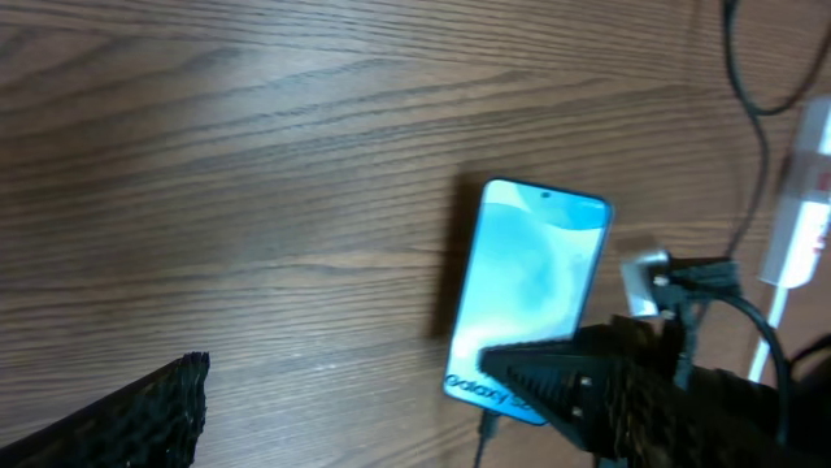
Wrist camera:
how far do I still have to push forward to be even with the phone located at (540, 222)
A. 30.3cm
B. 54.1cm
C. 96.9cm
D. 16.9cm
D

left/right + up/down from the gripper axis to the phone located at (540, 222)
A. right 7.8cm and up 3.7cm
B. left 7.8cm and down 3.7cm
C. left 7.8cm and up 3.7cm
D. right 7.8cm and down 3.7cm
D

